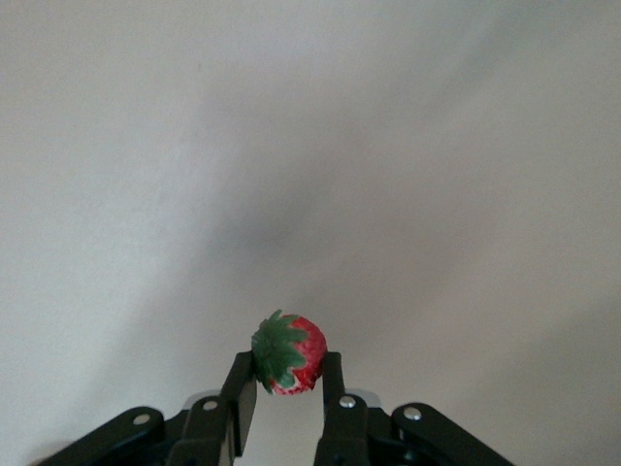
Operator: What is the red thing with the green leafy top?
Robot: It is a strawberry.
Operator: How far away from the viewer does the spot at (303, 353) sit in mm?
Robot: 152
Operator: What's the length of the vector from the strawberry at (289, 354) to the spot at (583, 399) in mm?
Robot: 422
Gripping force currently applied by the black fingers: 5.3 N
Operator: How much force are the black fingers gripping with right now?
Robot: The black fingers are gripping with a force of 5.3 N.
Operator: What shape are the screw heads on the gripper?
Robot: They are round.
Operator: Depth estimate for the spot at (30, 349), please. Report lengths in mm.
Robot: 395
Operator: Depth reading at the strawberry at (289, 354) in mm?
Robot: 151
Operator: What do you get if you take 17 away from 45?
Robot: 28
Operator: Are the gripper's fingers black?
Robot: Yes, they are black.
